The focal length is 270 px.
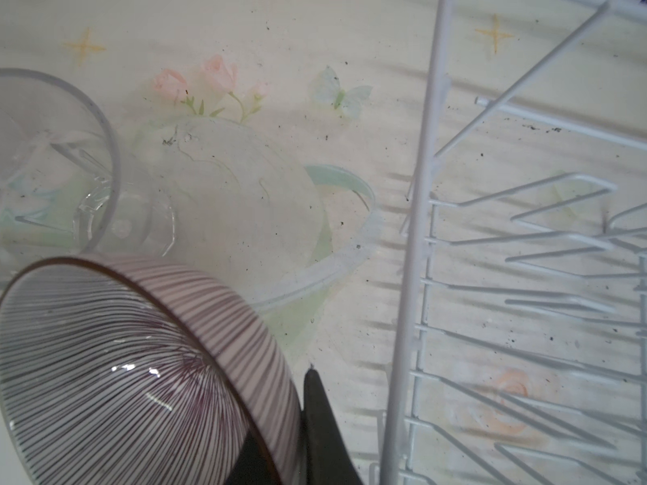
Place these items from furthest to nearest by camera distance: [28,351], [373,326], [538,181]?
[538,181]
[373,326]
[28,351]

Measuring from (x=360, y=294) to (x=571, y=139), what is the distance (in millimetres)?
213

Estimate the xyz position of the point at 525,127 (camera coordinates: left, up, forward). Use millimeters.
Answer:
(-161, 87, 237)

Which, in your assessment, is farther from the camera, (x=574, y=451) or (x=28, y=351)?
(x=574, y=451)

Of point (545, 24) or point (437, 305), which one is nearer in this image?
point (437, 305)

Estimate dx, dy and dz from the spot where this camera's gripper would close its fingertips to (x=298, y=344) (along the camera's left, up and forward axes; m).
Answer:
(0.006, -0.015, 0.088)

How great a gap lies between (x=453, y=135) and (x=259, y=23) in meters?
0.174

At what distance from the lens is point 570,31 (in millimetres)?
258

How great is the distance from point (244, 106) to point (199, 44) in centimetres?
5.9

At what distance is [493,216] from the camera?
0.727 feet

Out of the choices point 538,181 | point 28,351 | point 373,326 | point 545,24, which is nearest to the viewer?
point 28,351

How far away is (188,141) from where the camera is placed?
7.29 inches

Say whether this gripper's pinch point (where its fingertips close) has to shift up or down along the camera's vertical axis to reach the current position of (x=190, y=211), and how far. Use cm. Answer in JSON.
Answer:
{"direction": "up", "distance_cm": 6.8}

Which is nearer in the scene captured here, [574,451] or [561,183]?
[574,451]

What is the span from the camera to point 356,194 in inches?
8.01

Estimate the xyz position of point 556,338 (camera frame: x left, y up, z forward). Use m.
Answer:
(-0.165, -0.064, 0.218)

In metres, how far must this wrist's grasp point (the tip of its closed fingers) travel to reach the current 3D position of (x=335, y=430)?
0.029

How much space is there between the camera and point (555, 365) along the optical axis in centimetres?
21.4

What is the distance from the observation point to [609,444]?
8.45 inches

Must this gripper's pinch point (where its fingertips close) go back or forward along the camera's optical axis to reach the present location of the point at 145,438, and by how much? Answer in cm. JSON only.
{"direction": "forward", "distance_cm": 2.0}

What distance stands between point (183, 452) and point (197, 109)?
195 mm

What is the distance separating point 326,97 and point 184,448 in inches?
8.69

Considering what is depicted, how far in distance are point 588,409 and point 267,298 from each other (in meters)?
0.235

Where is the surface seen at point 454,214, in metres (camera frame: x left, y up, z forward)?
(-0.097, 0.020, 0.216)

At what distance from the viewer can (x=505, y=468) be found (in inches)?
7.86

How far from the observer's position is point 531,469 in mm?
201

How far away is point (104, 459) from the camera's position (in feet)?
0.348
